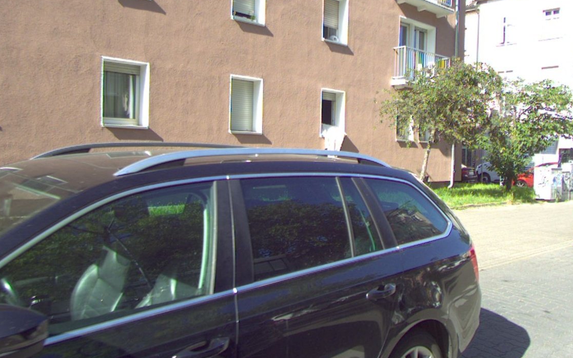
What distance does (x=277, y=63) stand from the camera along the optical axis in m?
13.6

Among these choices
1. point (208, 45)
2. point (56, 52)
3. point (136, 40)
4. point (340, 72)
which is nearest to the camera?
point (56, 52)

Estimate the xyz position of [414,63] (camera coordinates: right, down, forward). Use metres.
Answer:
(4.55, -4.00, 18.22)

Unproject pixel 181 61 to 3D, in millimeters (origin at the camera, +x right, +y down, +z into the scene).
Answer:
(-2441, -2615, 11611)

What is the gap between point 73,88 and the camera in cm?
996

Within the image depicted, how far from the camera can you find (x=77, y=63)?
32.7ft

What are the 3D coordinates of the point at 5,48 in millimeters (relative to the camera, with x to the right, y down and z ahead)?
(-5170, -2303, 9082)

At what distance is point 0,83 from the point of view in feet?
29.8

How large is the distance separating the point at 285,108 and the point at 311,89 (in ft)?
3.72

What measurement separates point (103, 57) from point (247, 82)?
405 cm

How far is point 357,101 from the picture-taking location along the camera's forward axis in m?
15.9

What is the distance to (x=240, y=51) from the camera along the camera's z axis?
12736 millimetres

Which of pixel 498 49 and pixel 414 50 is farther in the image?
pixel 498 49

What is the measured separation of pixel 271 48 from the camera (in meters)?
13.4

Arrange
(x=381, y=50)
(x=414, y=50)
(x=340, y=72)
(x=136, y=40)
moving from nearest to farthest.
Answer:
(x=136, y=40), (x=340, y=72), (x=381, y=50), (x=414, y=50)

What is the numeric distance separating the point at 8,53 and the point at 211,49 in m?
4.54

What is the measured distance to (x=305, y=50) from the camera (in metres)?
14.3

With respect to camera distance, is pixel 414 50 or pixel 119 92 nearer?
pixel 119 92

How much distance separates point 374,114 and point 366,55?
183cm

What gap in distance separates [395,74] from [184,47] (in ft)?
27.0

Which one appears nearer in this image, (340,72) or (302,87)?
(302,87)

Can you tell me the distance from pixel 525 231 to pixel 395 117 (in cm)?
801

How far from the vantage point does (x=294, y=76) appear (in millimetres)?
14055
